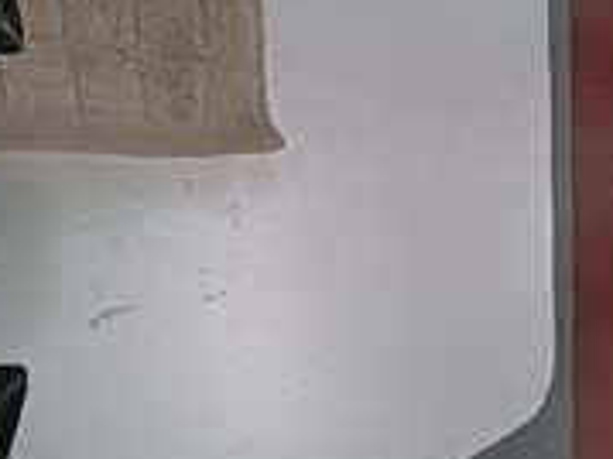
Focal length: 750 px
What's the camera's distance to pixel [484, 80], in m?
0.430 metres
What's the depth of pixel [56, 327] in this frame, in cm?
26.7 centimetres
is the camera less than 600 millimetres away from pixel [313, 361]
yes
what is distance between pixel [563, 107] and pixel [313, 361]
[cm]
193.3 centimetres
